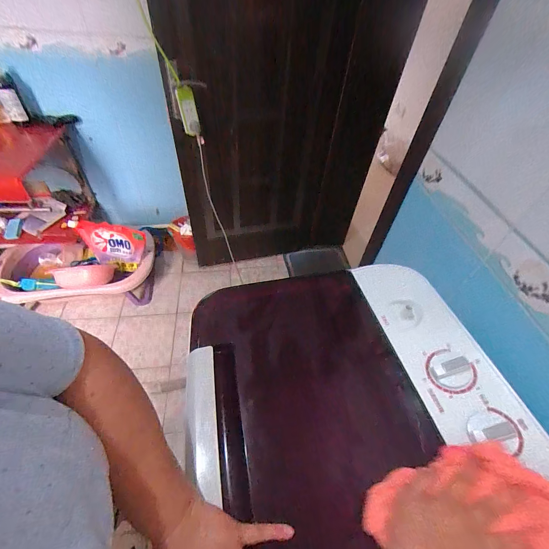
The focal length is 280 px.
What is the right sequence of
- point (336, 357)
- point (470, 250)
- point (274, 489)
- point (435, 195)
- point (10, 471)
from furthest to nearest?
point (435, 195) → point (470, 250) → point (336, 357) → point (274, 489) → point (10, 471)

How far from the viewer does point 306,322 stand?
0.53 metres

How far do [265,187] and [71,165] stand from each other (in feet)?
3.66

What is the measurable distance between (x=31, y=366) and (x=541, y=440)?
1.894 ft

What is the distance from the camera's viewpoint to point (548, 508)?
30.4 cm

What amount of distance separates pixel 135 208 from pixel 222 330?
171.0cm

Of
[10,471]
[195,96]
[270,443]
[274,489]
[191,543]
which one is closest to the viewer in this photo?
[10,471]

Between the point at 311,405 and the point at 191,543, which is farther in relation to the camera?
the point at 311,405

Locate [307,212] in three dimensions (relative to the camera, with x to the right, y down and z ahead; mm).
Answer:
(196, -373, 1679)

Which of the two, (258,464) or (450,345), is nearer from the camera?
(258,464)

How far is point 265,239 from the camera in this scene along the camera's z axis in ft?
6.15

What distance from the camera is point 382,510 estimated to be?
12.96 inches

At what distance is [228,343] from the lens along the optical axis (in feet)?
1.64

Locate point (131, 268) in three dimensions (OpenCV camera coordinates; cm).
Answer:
(-80.9, -3.5, 159.4)

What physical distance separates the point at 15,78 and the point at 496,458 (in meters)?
2.07

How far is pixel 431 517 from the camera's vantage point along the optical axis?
31.7 cm

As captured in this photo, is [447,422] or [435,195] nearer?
[447,422]

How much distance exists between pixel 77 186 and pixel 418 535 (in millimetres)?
2105

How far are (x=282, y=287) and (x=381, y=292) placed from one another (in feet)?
0.64

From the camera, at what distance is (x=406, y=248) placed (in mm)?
759

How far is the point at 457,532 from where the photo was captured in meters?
0.32

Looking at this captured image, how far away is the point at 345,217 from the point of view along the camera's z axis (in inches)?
69.68

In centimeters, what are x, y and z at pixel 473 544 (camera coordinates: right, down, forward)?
(22.1, 29.9, 31.2)
